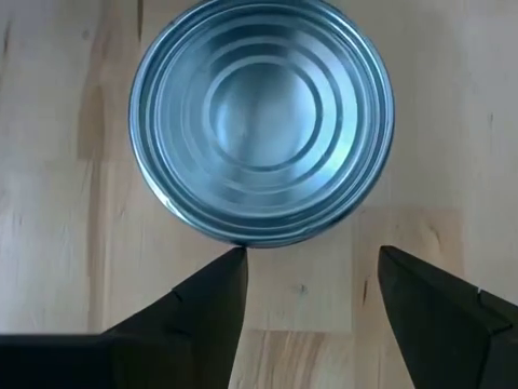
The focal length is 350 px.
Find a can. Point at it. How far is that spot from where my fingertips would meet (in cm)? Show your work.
Where the fingertips would meet: at (314, 259), depth ≈ 11.0 cm
Can: at (261, 109), depth ≈ 11.4 cm
Ahead = object depth - fingertip depth = 11.4 - 11.0 = 0.4 cm
Right of the fingertips ≈ -1.7 cm
Down from the fingertips ≈ -4.8 cm
Straight-line distance = √(ahead² + right² + down²) = √(0.4² + (-1.7)² + (-4.8)²) = 5.1 cm
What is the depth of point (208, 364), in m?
0.069
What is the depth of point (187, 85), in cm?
11.0
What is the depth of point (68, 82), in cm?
14.3
